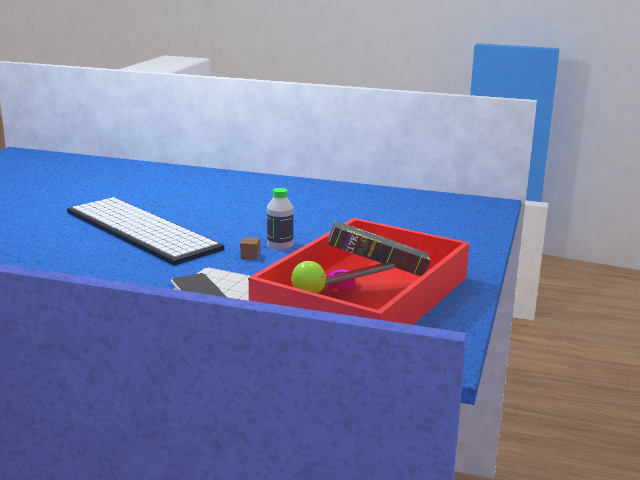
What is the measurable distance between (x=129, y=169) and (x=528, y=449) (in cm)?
147.5

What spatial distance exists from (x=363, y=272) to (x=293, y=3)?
9.798ft

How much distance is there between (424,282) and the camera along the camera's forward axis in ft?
4.804

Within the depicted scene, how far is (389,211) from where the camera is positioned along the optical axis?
2032mm

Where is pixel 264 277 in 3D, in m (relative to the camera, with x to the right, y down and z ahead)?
(-0.099, 0.067, 1.478)

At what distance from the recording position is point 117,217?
190.4 centimetres

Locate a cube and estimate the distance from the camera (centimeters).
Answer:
[250,248], 171.8 centimeters

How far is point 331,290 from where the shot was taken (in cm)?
158.1

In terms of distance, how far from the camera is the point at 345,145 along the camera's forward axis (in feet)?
7.293

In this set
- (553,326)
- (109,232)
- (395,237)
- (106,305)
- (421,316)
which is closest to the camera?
(106,305)

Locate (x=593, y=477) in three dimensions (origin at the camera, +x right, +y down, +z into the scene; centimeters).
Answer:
(80.8, 70.1, 245.3)

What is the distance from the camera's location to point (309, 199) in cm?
210.8

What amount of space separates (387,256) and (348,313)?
0.783 ft

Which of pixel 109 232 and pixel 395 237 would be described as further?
pixel 109 232

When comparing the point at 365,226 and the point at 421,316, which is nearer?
the point at 421,316

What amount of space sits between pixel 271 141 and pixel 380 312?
105.1 centimetres

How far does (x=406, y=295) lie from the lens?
4.607 ft

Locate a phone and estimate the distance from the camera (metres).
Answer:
(358,273), 1.513 metres

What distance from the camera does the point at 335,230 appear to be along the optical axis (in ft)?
5.080
